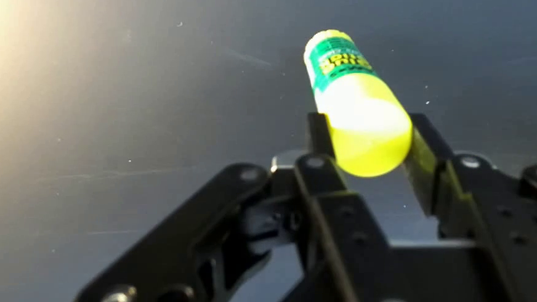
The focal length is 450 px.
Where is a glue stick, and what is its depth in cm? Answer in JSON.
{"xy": [360, 106], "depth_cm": 15.9}
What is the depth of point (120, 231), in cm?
39.0
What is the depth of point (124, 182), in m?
0.371
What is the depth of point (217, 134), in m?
0.354
